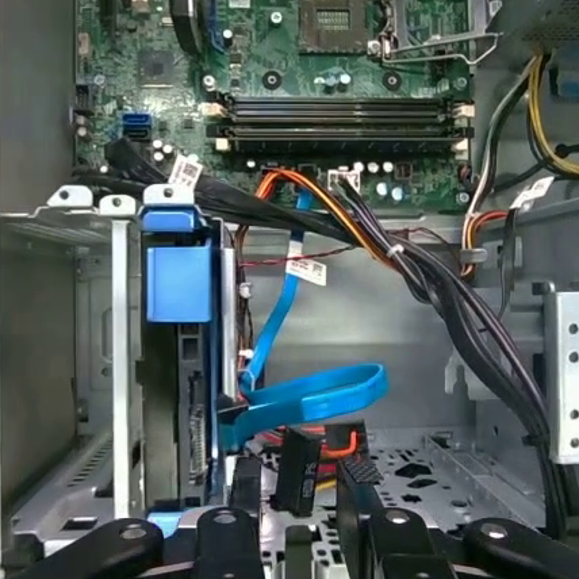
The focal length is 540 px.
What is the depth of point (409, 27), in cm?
33.3
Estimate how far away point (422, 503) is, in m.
0.253
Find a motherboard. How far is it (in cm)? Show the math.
Position in the image: (245, 60)
Edge pixels: (77, 79), (471, 79)
Size in pixels = 471 − 77 = 394 px
Physical size ≈ 24.3 cm
Depth = focal length × physical size / size in pixels = 540 × 24.3 / 394 = 33.3 cm
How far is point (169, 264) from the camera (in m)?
0.186
